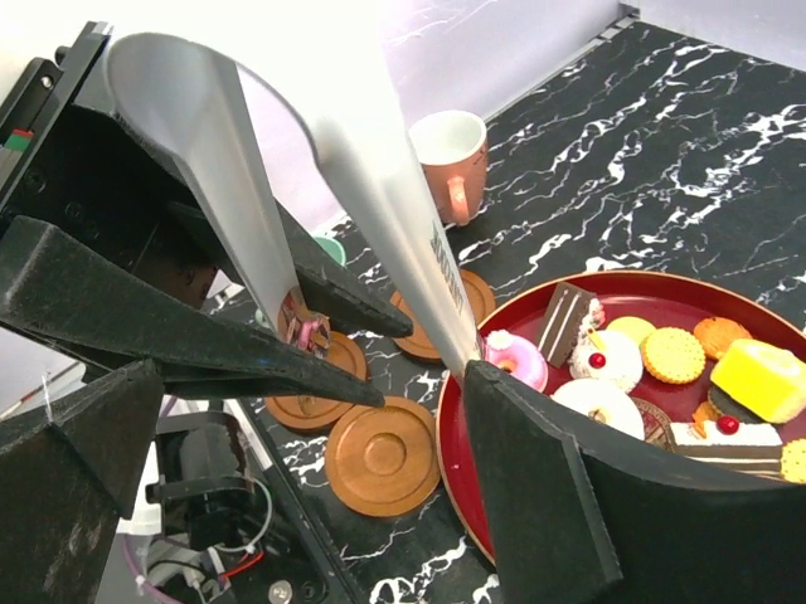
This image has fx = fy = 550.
Give your best guess for how wide the pastries @ [671, 356] is. -> 48 mm
How far do you reckon the pastries @ [671, 356] is from the tray @ [732, 305]? -> 72 mm
Work out how far the pastries @ [671, 356] is from the camera's viewpoint. -> 443 mm
